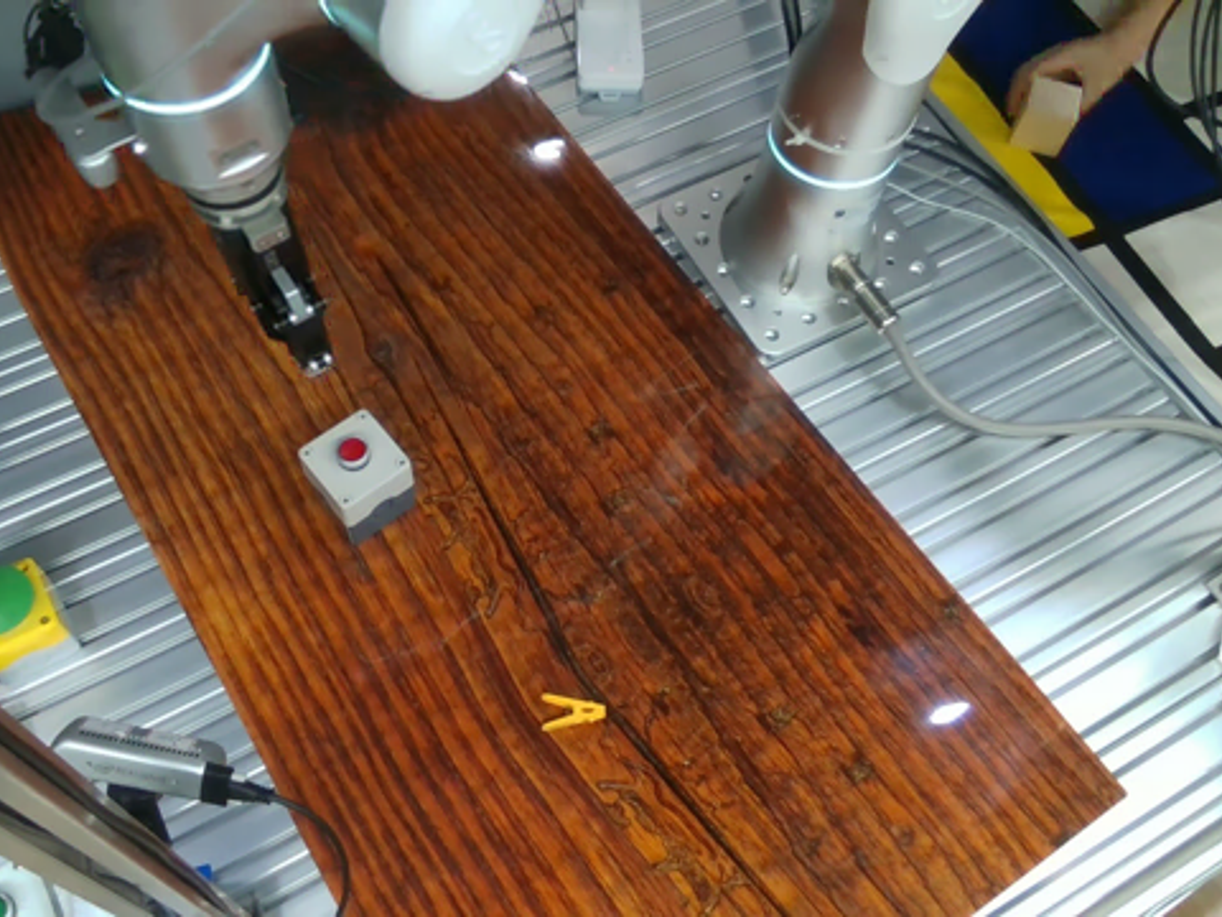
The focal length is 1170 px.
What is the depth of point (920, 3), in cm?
87.9
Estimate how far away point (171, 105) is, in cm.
67.0
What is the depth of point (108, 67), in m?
0.657
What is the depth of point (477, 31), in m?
0.614
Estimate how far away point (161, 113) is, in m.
0.691
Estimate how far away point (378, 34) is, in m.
0.609
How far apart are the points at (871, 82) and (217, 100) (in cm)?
55.1
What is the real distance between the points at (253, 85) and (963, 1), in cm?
55.7
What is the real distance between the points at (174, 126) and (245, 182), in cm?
5.9
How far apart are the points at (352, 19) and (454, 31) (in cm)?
6.0
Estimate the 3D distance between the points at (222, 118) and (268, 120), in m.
0.035
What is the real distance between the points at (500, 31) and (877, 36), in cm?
42.0
